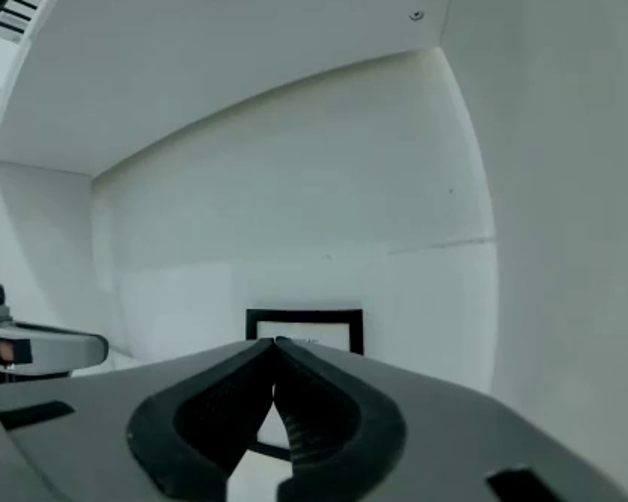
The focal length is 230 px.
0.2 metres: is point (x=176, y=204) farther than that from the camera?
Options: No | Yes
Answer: Yes
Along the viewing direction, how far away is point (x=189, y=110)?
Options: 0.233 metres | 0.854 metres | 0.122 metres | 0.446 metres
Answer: 0.233 metres
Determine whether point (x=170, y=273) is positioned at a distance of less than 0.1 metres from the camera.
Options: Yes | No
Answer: No
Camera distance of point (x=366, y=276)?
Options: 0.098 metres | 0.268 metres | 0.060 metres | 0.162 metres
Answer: 0.268 metres
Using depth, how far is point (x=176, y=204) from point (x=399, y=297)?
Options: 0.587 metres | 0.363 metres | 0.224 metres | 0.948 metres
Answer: 0.363 metres
